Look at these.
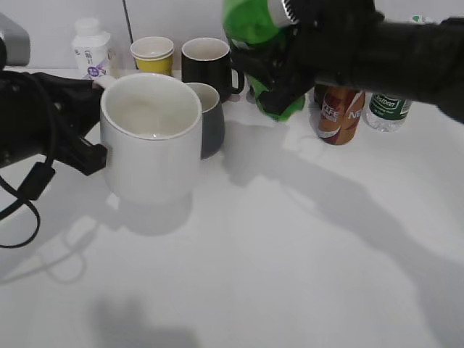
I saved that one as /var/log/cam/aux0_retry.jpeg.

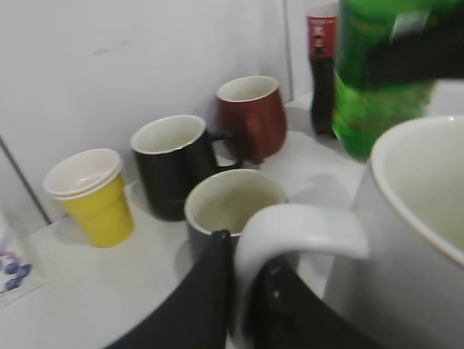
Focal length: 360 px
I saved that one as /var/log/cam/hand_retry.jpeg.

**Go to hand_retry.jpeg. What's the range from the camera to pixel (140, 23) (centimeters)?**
41.0 centimetres.

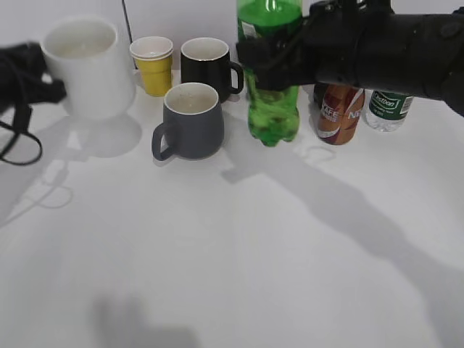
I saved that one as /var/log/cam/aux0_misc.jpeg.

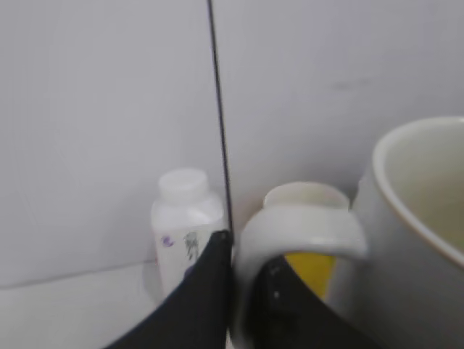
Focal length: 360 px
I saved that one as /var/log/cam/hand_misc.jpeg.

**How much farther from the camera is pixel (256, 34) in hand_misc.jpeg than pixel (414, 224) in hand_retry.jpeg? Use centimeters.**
24.2 centimetres.

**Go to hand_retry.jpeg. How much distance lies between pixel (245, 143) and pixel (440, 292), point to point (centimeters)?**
36.1 centimetres.

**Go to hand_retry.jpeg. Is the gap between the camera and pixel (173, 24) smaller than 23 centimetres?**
No.

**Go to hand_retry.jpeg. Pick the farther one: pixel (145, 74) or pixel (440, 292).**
Pixel (145, 74).

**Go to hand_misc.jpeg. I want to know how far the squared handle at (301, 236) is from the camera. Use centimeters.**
9.3 centimetres.

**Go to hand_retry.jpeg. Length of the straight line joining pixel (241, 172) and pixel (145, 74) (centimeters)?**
21.0 centimetres.

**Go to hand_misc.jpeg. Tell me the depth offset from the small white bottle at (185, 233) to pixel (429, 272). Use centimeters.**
-18.9 centimetres.

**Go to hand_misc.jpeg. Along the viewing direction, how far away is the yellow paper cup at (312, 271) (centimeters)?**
30.4 centimetres.

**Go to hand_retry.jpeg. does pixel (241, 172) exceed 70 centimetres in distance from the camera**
No.

